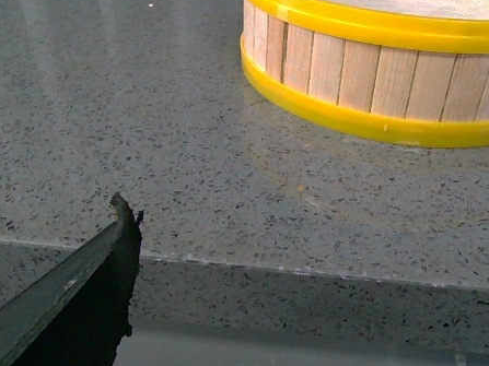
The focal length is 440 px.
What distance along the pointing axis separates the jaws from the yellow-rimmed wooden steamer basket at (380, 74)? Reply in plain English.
The forward distance from the fingertips along the gripper's axis to the yellow-rimmed wooden steamer basket at (380, 74) is 4.9 inches.
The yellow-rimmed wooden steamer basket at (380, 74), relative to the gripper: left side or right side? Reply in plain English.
To bring the tool in line with the yellow-rimmed wooden steamer basket at (380, 74), nudge it right.
